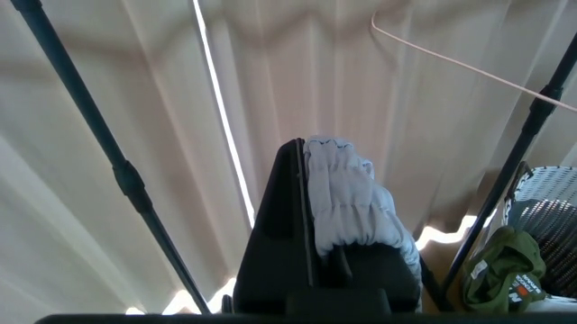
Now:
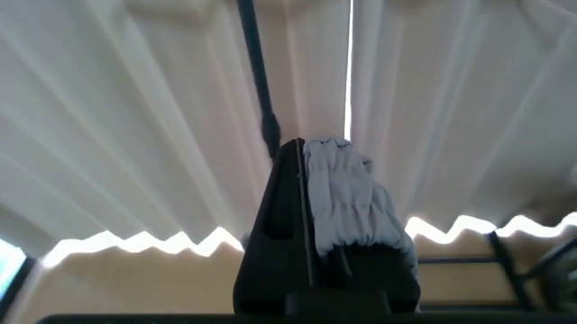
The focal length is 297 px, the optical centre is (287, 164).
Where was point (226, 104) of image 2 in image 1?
[99, 160]
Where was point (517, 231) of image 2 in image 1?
[429, 242]
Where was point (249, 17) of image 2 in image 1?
[58, 60]
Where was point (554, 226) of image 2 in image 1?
[456, 231]
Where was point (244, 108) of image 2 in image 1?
hidden
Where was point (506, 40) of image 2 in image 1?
[364, 69]
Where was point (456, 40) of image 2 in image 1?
[320, 72]
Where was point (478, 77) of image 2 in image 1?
[351, 104]
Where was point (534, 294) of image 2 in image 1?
[453, 301]
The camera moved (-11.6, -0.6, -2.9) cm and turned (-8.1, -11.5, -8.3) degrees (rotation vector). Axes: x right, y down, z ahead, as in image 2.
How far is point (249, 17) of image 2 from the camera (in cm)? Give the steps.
Match in image 1: (58, 60)
Lens distortion: small
With the camera's turn undone = (58, 60) rotated by (8.1, 11.5, 8.3) degrees = (149, -1)
Parallax in x = 149 - 249 = -100 px
Pixels from centre = 149 - 287 = -138 px
Depth = (focal length * move right - pixels from centre * move ahead) / parallax = (297 * (-11.6) - (-138) * (-2.9)) / (-100) = (-3445.2 - 400.2) / (-100) = -3845.4 / (-100) = 38.5 cm
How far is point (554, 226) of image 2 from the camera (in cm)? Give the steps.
Match in image 1: (456, 231)
Lens distortion: small
With the camera's turn undone = (456, 231) rotated by (8.1, 11.5, 8.3) degrees = (529, 225)
Parallax in x = 529 - 554 = -25 px
Pixels from centre = 529 - 287 = 242 px
Depth = (focal length * move right - pixels from centre * move ahead) / parallax = (297 * (-11.6) - 242 * (-2.9)) / (-25) = (-3445.2 - (-701.8)) / (-25) = -2743.4 / (-25) = 109.7 cm
